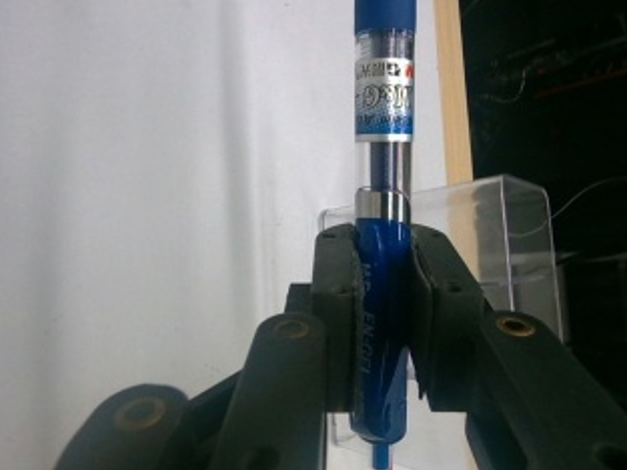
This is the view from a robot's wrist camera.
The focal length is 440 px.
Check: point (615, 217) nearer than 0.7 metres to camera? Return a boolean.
False
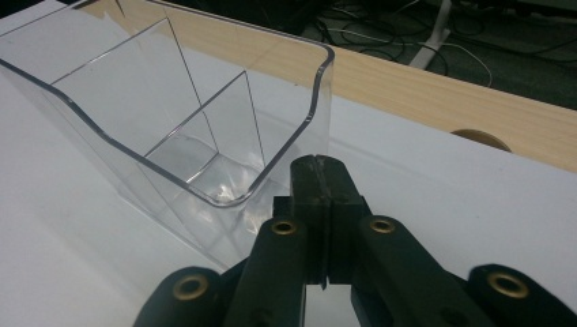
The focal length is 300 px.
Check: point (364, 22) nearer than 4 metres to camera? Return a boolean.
True
